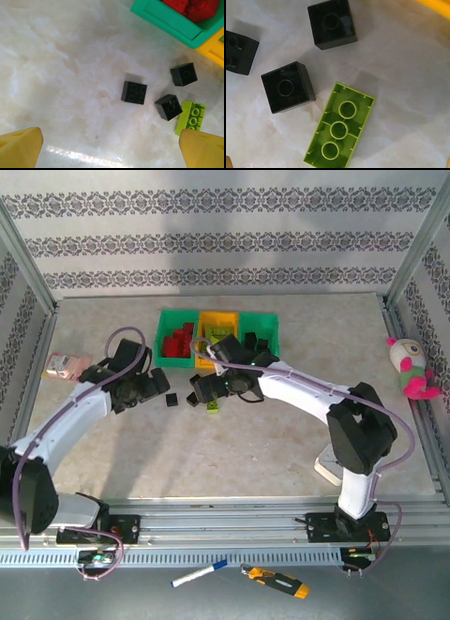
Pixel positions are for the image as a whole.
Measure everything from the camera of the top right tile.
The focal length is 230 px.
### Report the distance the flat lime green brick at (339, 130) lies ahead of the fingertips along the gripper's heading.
2.8 in

